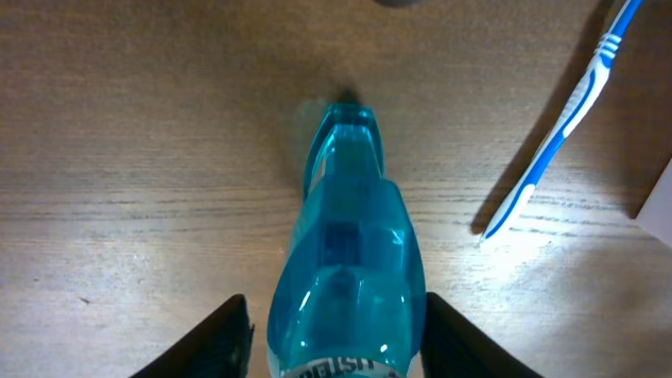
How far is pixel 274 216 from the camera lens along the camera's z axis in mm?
216

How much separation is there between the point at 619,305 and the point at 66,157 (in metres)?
0.38

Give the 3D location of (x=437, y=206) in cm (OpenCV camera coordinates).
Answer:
(6.3, 1.1, 21.4)

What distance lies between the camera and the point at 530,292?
0.24 m

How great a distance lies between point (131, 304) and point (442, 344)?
0.24 metres

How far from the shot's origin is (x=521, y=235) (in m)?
0.22

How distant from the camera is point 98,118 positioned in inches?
7.45

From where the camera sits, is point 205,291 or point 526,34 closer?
point 526,34

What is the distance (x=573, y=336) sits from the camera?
263 millimetres

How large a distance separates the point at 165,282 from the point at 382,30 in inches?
8.37

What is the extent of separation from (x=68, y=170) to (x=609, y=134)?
0.32 m

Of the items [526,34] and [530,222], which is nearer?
[526,34]

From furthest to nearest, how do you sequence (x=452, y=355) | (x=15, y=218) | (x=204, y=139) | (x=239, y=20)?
(x=15, y=218) → (x=204, y=139) → (x=239, y=20) → (x=452, y=355)

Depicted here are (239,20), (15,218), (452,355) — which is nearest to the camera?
(452,355)

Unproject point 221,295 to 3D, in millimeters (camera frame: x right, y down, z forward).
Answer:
(-81, 75, 242)

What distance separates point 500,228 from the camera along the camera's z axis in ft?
0.69

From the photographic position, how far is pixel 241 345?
8.7 cm

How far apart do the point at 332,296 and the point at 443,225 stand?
0.17 metres

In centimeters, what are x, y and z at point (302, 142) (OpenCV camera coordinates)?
(-1.9, -2.6, 19.6)

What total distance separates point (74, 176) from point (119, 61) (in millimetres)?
78

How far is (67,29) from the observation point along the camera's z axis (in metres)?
0.17

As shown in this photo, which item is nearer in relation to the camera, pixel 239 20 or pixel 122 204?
pixel 239 20

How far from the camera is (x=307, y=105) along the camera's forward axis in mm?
187
